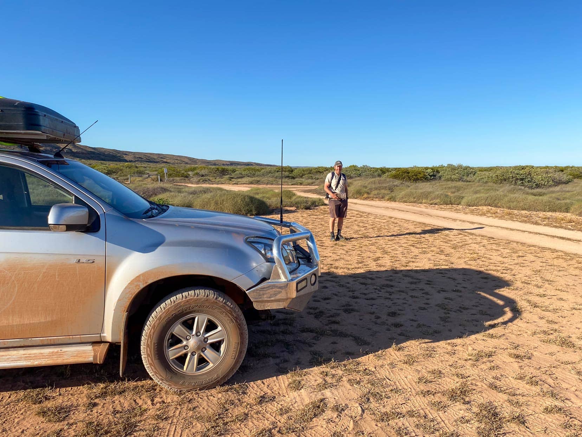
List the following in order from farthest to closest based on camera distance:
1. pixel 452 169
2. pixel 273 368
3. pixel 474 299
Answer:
pixel 452 169 > pixel 474 299 > pixel 273 368

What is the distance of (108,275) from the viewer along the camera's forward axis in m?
2.90

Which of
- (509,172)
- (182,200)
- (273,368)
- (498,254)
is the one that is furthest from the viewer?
(509,172)

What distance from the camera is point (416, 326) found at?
4.66 metres

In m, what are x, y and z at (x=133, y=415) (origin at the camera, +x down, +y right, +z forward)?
(1.37, -1.10, 2.86)

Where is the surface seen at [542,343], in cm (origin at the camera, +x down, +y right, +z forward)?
(129, 260, 423)

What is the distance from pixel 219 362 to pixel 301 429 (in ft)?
2.64

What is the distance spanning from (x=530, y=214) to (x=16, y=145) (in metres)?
17.6

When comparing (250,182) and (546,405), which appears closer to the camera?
(546,405)

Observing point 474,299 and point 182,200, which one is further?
point 182,200

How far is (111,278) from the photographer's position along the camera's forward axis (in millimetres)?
2904

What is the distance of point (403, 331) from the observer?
177 inches

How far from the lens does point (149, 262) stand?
2926 millimetres

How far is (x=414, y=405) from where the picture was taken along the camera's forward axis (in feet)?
9.94

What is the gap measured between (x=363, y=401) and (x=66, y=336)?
2.23 meters

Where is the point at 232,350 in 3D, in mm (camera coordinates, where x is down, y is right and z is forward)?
(1017, -453, 3141)

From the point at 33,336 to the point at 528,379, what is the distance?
3878mm

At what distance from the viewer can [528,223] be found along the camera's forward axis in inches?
540

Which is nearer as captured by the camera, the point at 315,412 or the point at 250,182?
the point at 315,412

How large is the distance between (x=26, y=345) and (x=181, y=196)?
17.2m

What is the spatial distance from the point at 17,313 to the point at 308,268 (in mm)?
2220

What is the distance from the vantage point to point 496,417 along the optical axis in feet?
9.42

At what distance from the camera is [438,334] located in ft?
14.5
